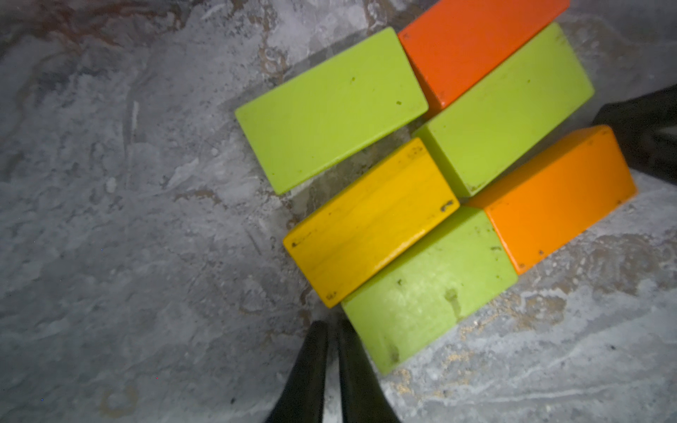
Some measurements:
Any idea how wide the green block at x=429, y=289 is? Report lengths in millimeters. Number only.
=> 30
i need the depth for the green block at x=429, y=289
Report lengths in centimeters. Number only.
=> 8
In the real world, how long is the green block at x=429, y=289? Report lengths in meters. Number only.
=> 0.06
